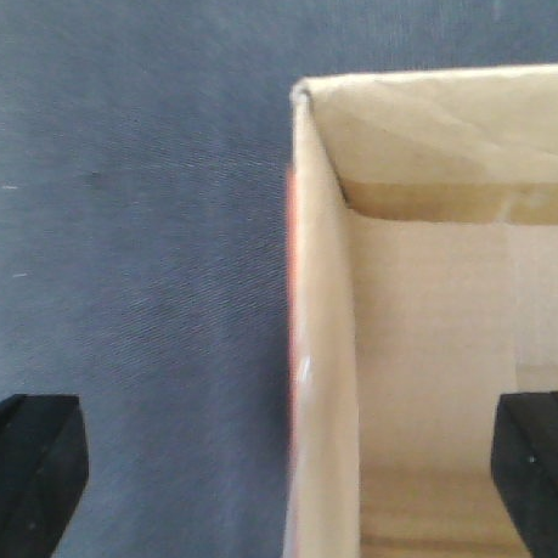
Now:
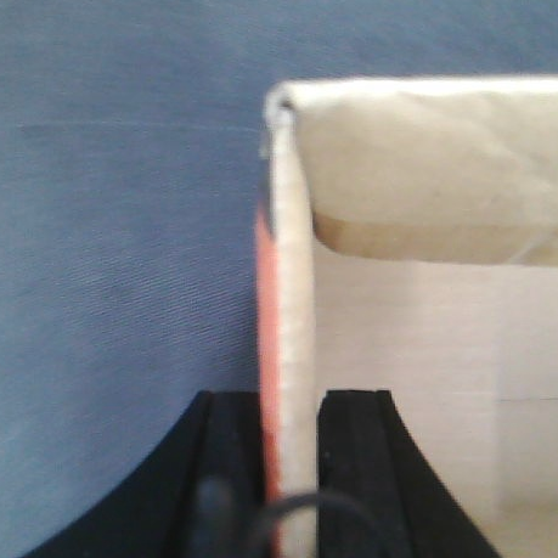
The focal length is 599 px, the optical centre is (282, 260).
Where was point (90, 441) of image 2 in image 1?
[143, 443]
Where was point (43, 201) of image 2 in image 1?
[99, 236]
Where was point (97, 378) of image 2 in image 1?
[148, 387]
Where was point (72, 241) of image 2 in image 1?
[124, 268]
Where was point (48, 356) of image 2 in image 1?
[106, 369]
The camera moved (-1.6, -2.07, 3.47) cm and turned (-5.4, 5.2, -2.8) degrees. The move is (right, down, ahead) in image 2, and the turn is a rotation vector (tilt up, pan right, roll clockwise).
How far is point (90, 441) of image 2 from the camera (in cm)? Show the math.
Match in image 1: (143, 443)
Lens distortion: small
Corrected for the turn = (143, 443) rotated by (5.4, -5.2, 2.8) degrees = (81, 378)
Shift in y = 378 - 441 = -63 px
Pixels from centre = 378 - 260 = 118 px
Depth = (focal length * move down - pixels from centre * move ahead) / shift = (599 * (-2.07) - 118 * 3.47) / (-63) = (-1239.93 - 409.46) / (-63) = -1649.39 / (-63) = 26.2 cm
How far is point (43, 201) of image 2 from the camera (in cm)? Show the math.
Match in image 1: (99, 236)
Lens distortion: small
Corrected for the turn = (99, 236) rotated by (5.4, -5.2, 2.8) degrees = (39, 167)
Shift in y = 167 - 201 = -34 px
Pixels from centre = 167 - 260 = -93 px
Depth = (focal length * move down - pixels from centre * move ahead) / shift = (599 * (-2.07) - (-93) * 3.47) / (-34) = (-1239.93 - (-322.71)) / (-34) = -917.22 / (-34) = 27.0 cm
